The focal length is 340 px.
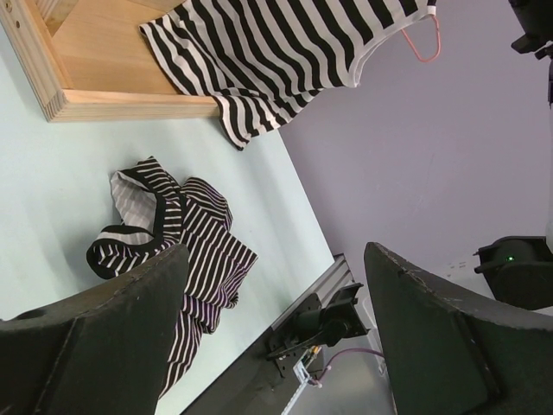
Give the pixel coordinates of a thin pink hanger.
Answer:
(438, 39)

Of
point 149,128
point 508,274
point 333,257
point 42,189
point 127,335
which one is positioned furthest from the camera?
point 333,257

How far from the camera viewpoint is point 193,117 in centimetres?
61.0

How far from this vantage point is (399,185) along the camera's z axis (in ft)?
2.610

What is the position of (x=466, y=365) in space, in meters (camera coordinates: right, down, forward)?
(0.038, 0.032, 0.069)

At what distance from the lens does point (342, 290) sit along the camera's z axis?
0.603 metres

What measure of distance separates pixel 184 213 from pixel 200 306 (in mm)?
119

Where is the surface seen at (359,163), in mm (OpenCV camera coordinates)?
(198, -114, 830)

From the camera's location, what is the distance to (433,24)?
68.9cm

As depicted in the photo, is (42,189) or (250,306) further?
(250,306)

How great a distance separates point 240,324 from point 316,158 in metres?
0.494

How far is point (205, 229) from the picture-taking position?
449 mm

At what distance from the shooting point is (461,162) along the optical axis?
72.1 cm

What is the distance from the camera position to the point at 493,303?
0.267ft

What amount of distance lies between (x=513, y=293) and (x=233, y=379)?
0.389 m

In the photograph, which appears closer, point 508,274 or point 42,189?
point 42,189

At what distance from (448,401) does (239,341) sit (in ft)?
1.583

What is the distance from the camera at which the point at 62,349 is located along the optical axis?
6.3cm
